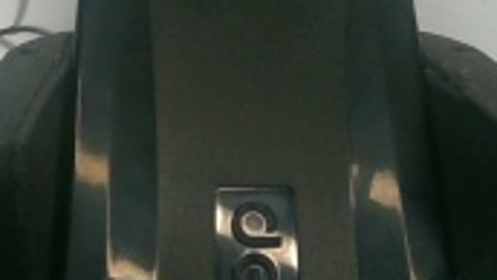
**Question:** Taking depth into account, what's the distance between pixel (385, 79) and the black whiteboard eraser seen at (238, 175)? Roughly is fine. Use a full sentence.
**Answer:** The straight-line distance between pixel (385, 79) and the black whiteboard eraser seen at (238, 175) is 24 millimetres.

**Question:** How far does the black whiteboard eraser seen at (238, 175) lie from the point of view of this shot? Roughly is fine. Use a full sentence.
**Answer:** From where the picture was taken, the black whiteboard eraser seen at (238, 175) is about 78 millimetres away.

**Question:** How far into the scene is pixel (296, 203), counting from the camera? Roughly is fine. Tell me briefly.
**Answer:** The z-distance from the camera to pixel (296, 203) is 77 millimetres.

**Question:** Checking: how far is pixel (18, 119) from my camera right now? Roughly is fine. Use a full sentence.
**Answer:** The estimated depth of pixel (18, 119) from the camera is 69 millimetres.

